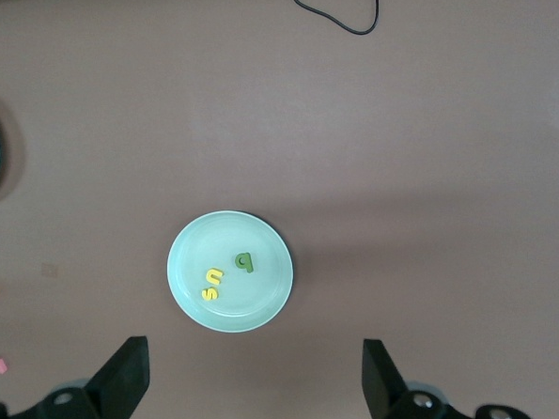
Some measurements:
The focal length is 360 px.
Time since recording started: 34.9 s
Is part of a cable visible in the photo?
Yes, part of a dark cable shows at the top edge.
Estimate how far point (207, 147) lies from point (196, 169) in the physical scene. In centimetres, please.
3.8
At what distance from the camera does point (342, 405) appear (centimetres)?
60.9
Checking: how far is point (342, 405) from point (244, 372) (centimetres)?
17.6
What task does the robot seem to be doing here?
It seems to be sorting or placing small letter-shaped pieces on a plate.
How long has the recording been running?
34.9 s
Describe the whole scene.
A pale turquoise plate sits on a plain greyish surface with two yellow letter-shaped pieces and one green one on it. Two black gripper fingers reach in from the bottom corners, and a dark cable hangs into view at the top. A small pink piece and part of a dark object are at the left edge.
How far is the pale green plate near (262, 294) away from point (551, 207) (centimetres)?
46.1
